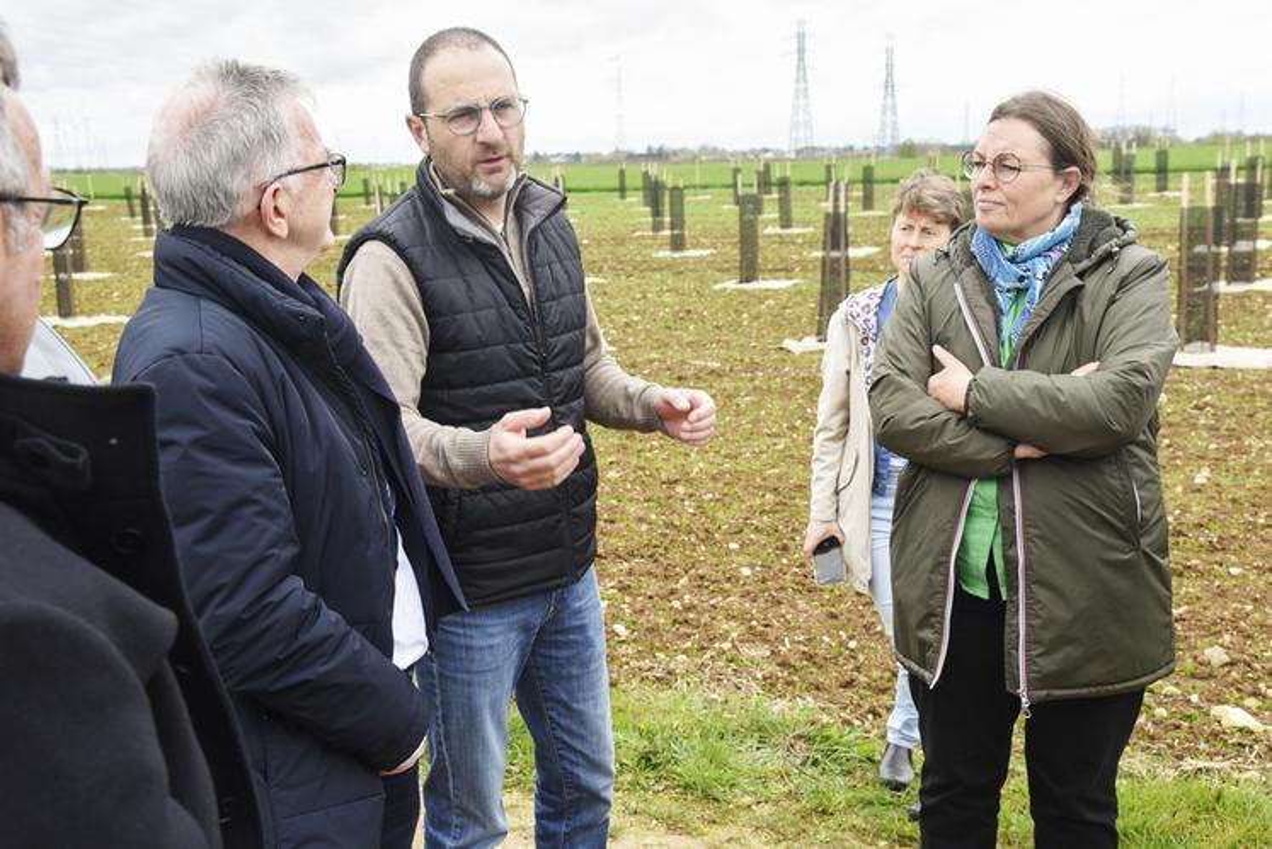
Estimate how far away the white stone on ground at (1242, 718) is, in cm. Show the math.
Edges: (1211, 716), (1262, 724)
True size ≈ 17.7 cm
Apparent size = √((1262 - 1211)² + (724 - 716)²) = 52 px
Focal length ≈ 1230 px
Depth = focal length · true size / apparent size = 1230 · 17.7 / 52 = 418.7 cm
